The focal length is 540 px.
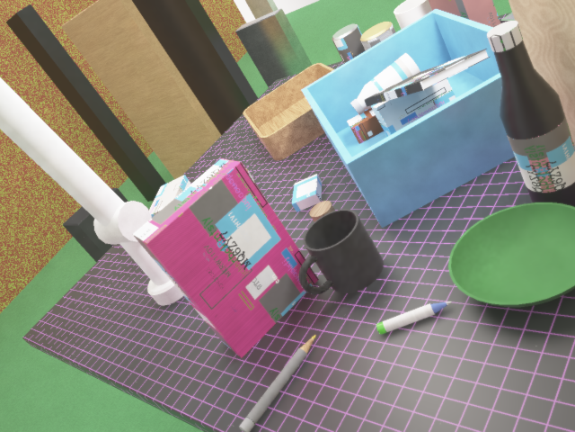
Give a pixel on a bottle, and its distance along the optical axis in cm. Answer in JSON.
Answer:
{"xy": [535, 124], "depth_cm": 57.8}

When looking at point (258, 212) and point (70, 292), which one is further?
point (70, 292)

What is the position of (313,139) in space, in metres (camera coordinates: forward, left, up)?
(1.181, -0.055, 0.166)

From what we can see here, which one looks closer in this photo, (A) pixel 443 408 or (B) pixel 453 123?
(A) pixel 443 408

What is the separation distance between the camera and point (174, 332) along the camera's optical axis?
0.865 m

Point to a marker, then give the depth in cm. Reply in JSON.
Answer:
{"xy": [410, 317], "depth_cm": 62.2}

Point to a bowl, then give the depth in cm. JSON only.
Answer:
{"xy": [526, 254], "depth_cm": 61.9}

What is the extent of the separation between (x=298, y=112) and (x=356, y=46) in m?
0.211

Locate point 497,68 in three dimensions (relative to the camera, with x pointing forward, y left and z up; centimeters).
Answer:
(89.6, -34.2, 24.0)

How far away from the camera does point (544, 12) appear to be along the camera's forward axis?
22.64 inches

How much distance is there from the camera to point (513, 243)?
63.9 centimetres

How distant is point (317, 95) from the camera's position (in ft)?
3.598

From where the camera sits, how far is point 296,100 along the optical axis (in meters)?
1.420

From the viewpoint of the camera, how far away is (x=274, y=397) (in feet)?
2.096

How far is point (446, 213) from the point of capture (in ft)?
2.470

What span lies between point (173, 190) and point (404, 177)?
56.8 centimetres

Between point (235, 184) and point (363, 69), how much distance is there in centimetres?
52.3

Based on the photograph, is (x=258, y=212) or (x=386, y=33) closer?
(x=258, y=212)

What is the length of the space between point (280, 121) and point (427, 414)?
96.2 cm

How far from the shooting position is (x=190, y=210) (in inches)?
25.76

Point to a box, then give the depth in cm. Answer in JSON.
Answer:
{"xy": [227, 255], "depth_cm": 69.3}
